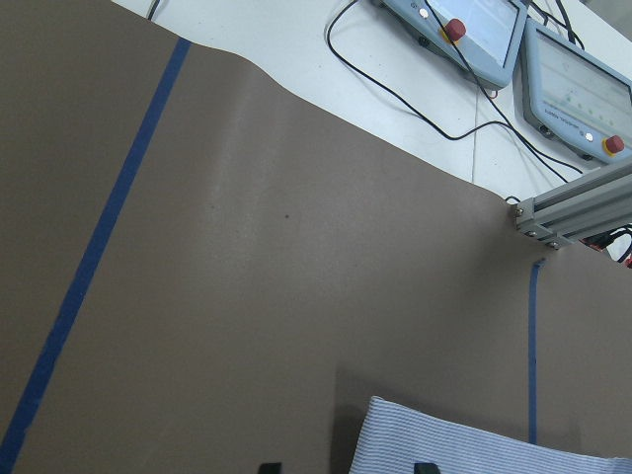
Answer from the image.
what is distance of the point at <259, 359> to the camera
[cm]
32.2 cm.

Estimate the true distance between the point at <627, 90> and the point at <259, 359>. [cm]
92.9 cm.

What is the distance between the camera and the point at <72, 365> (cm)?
26.9 cm.

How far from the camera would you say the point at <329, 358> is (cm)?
34.7 cm.

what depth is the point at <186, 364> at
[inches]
11.7 in.

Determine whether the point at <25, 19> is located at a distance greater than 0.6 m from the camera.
No.

